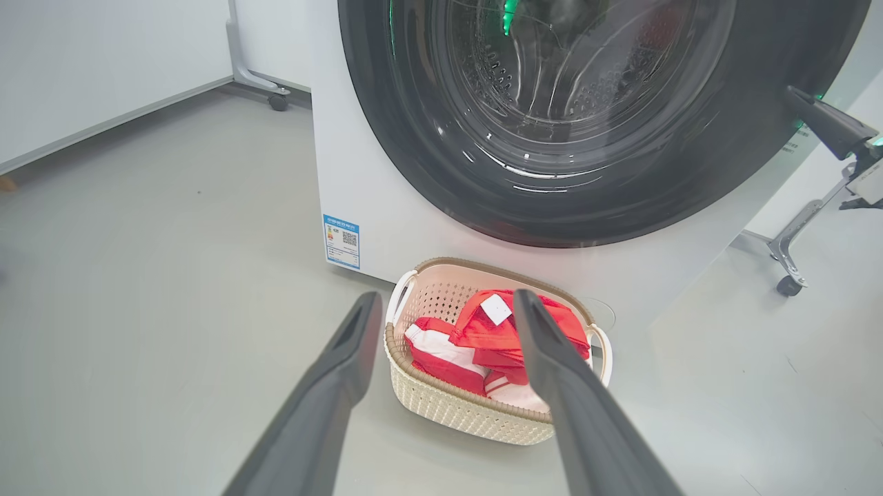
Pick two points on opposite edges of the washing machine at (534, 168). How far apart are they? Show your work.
Actual size ≈ 62.9 cm
Edges: (318, 168), (795, 168)
Size in pixels = 795 - 318 = 477 px
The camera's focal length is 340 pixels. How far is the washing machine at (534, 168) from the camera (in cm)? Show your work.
Distance from the camera = focal length · actual size / size in pixels = 340 · 62.9 / 477 = 44.8 cm
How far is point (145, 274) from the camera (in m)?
0.50
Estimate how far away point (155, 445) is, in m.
0.36
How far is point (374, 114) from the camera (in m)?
0.44
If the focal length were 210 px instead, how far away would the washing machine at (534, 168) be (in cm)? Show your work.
Distance from the camera = focal length · actual size / size in pixels = 210 · 62.9 / 477 = 27.7 cm
